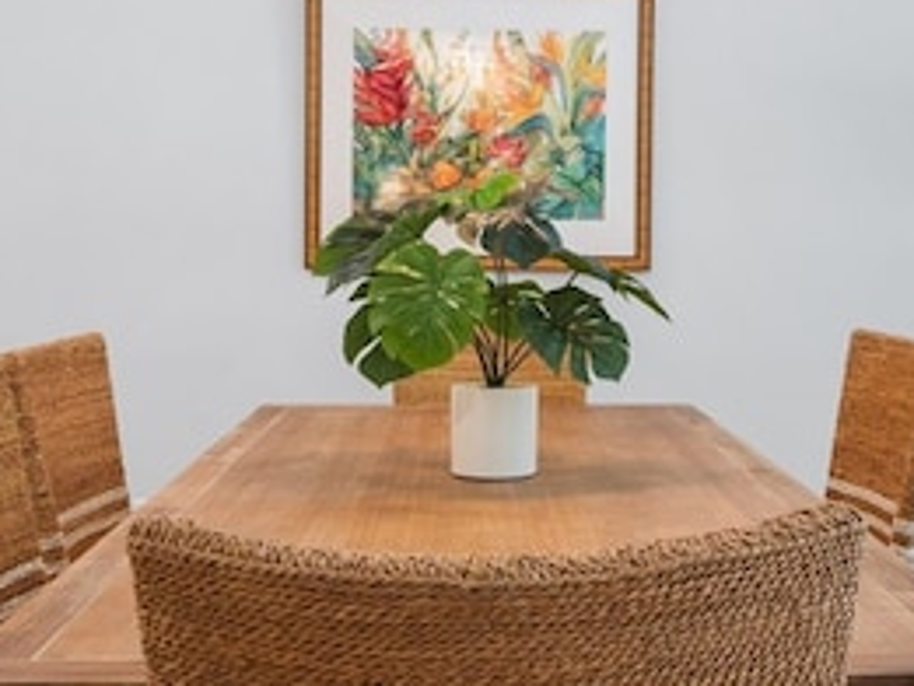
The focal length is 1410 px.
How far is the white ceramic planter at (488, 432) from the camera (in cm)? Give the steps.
Edge pixels: (480, 382), (480, 482)
True size ≈ 13.7 cm
Size in pixels = 482 - 382 = 100 px
Distance from the camera = focal length · true size / size in pixels = 1410 · 13.7 / 100 = 193.2 cm
